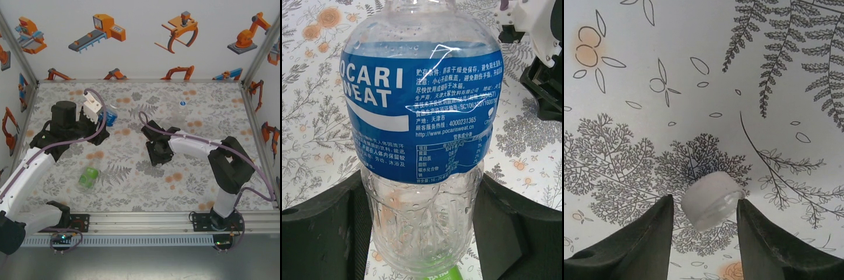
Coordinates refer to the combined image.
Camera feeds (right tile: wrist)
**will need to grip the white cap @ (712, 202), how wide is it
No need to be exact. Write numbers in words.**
Three centimetres

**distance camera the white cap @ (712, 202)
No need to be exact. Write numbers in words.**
Thirteen centimetres

